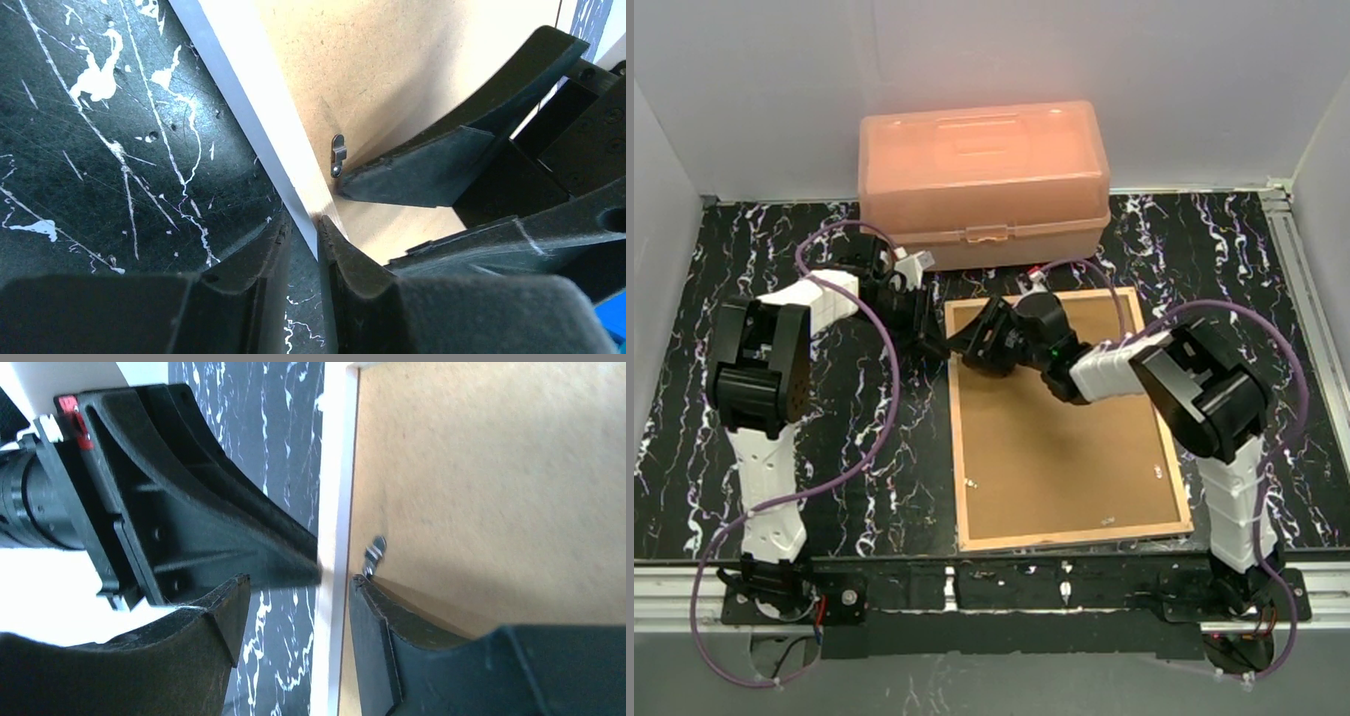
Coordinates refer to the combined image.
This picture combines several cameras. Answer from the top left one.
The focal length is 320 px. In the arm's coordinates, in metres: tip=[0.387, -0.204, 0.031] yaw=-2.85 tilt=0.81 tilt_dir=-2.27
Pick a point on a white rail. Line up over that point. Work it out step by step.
White rail: at (245, 96)
Spot straight below the gripper: (302, 217)
Gap right in the image ~ -0.026 m
Gap up in the image ~ 0.060 m
Image right, in the arm's axes = (cos(yaw), sin(yaw)) = (cos(-2.85), sin(-2.85)) = (-0.958, -0.287)
Image up, in the arm's axes = (-sin(yaw), cos(yaw)) = (0.287, -0.958)
Move = gap right * image right + gap up * image up = -0.026 * (-0.958, -0.287) + 0.060 * (0.287, -0.958) = (0.042, -0.050) m
New position = tip + move = (0.387, -0.204) + (0.042, -0.050) = (0.429, -0.254) m
Distance to move = sqrt(0.042**2 + (-0.050)**2) = 0.065 m
Lined up before the move (within 0.02 m)? 0.065 >= 0.02, so no
